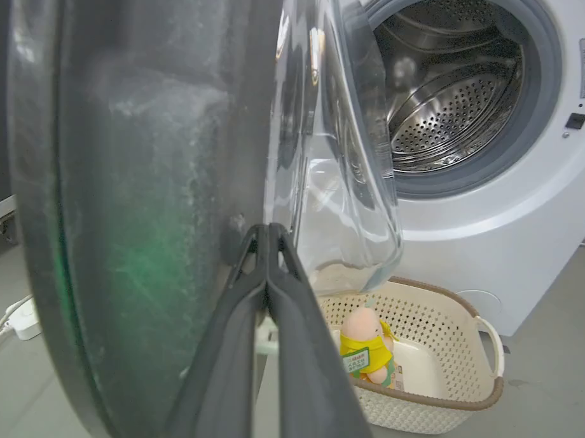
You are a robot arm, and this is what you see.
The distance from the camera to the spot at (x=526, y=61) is 0.445 m.
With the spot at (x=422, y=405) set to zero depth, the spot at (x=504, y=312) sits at 0.209 m.
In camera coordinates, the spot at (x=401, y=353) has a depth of 0.659 m.
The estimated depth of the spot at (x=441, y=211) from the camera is 0.577 m.
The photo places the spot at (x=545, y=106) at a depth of 0.457 m.
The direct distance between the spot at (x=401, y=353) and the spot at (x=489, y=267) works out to 0.247 m.
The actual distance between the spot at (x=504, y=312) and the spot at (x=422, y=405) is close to 0.335 m.
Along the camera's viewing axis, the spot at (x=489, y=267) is 0.599 m out.
